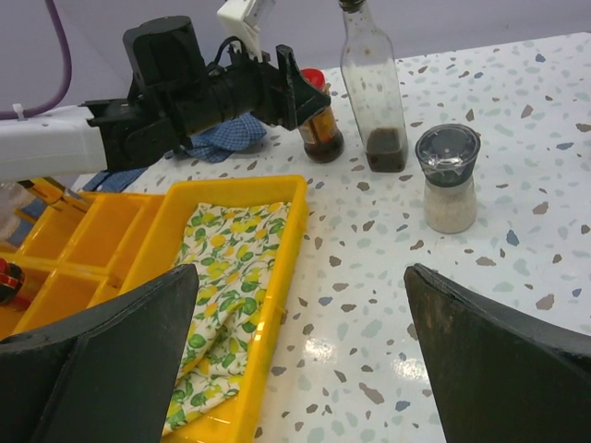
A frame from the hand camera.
1. Distance of the surface at (x=321, y=397) relative to the surface at (x=500, y=398)? No need to be exact.
367 mm
2. Camera distance of the surface at (x=280, y=30)? No need to be exact.
729 mm
3. Tell me the distance between the camera and the surface at (x=278, y=153). No need to be exact.
650 mm
